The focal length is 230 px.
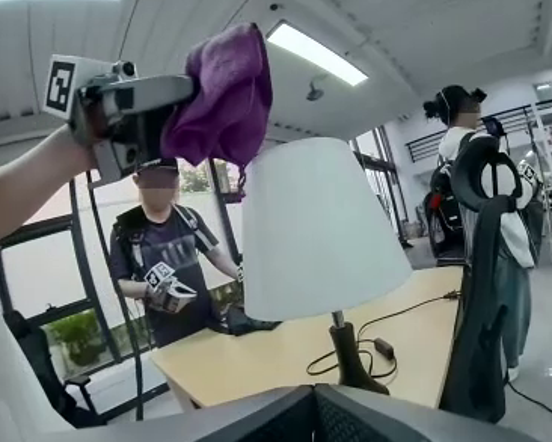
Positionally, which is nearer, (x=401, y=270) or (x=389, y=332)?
(x=401, y=270)

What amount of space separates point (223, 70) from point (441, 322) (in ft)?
1.932

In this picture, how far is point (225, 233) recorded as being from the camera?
9.809ft

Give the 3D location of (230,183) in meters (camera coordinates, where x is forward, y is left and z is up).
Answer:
(3.268, 0.642, 0.532)

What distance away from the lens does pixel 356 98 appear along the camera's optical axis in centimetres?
314.3

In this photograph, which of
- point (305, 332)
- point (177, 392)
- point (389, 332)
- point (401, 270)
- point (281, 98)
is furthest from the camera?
point (281, 98)

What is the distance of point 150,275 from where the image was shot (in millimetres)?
866

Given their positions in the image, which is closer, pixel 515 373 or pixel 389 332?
pixel 389 332

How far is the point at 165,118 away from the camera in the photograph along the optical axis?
243 millimetres

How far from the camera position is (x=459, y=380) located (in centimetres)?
33.4

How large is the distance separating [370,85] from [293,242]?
3.445 metres

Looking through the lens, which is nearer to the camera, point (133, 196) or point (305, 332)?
point (305, 332)

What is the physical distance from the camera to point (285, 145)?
231mm

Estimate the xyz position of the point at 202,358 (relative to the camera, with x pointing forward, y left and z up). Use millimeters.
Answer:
(610, 239, -406)

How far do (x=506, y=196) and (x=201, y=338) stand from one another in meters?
1.071

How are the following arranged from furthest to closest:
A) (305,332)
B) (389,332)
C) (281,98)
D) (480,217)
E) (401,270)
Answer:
(281,98), (305,332), (389,332), (480,217), (401,270)

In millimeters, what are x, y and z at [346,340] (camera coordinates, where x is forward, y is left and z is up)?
(260, -90, -155)

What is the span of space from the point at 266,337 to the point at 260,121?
625 mm

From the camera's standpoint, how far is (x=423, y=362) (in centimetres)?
28.7

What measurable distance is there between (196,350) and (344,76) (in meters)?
2.547

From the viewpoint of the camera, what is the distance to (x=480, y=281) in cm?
29.9

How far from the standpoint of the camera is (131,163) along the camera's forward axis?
10.36 inches

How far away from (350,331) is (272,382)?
9.35 inches
